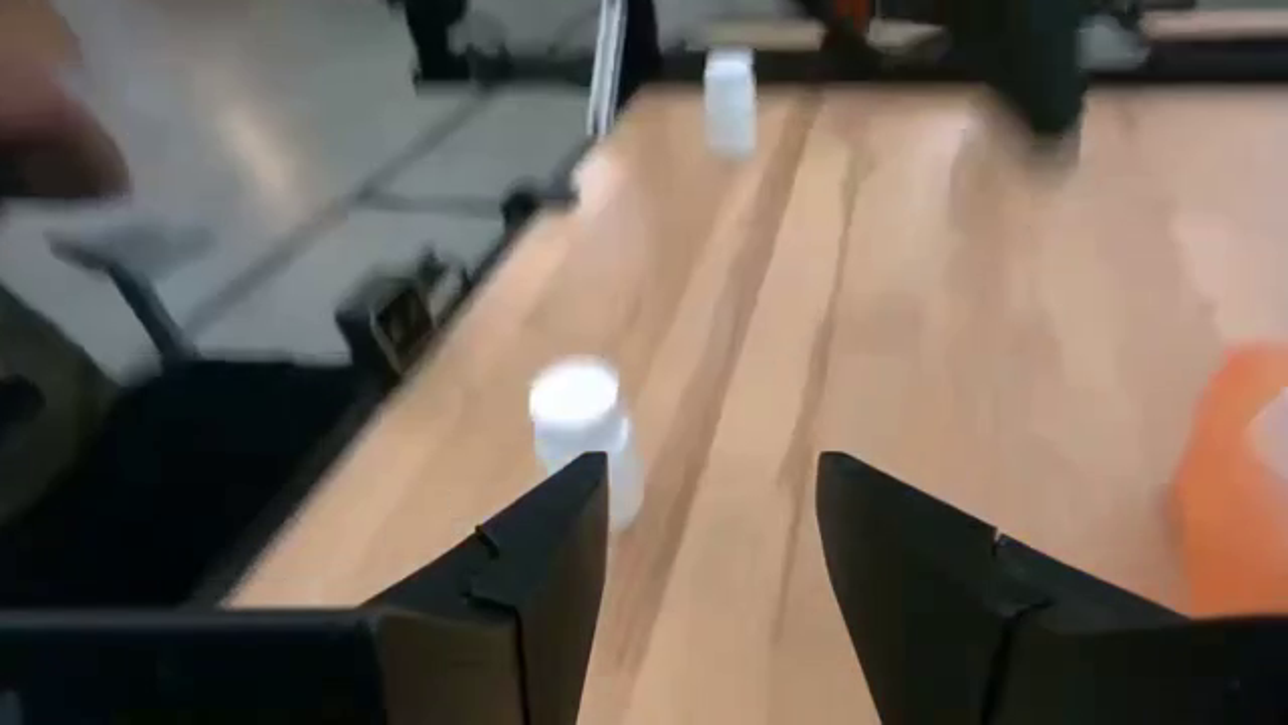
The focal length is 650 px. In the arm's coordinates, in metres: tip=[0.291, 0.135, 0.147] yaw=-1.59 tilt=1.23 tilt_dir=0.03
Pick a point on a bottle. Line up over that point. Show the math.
Bottle: at (574, 395)
Spot straight below the gripper: below the picture
Error right in the picture ≈ -0.050 m
Error up in the picture ≈ 0.111 m
Picture right, in the arm's axes = (cos(yaw), sin(yaw)) = (cos(-1.59), sin(-1.59)) = (-0.019, -1.000)
Picture up, in the arm's axes = (-sin(yaw), cos(yaw)) = (1.000, -0.019)
Move = error right · picture right + error up · picture up = -0.050 · (-0.019, -1.000) + 0.111 · (1.000, -0.019) = (0.112, 0.048) m
New position = tip + move = (0.291, 0.135) + (0.112, 0.048) = (0.403, 0.183) m
Length of the move = √(0.112² + 0.048²) = 0.122 m
Lined up before moving (within 0.02 m)? 0.122 ≥ 0.02, so no
